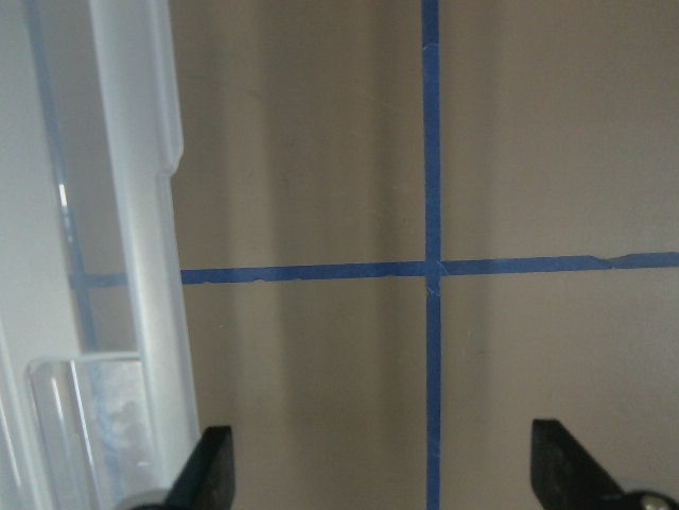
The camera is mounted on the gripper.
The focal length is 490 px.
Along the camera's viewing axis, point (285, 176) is 310 millimetres out.
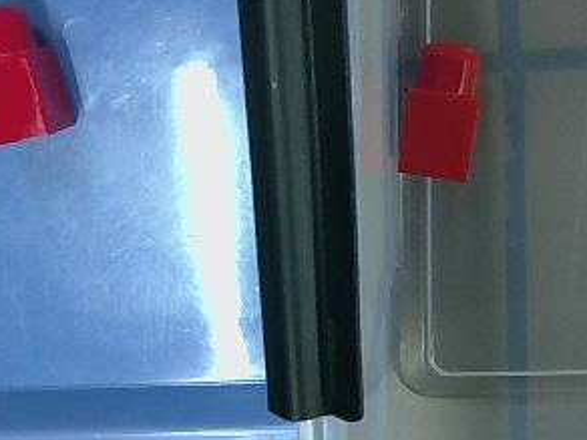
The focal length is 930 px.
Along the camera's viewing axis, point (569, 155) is 425 millimetres out.
